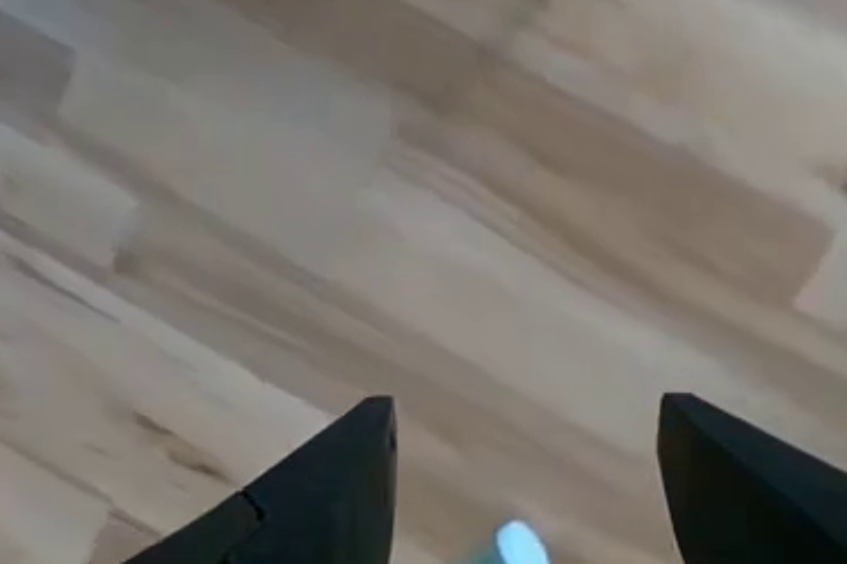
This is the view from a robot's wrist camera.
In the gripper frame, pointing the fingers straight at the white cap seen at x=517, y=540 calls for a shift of 1 cm to the right and 15 cm down.
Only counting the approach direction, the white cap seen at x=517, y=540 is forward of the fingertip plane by 16 cm.
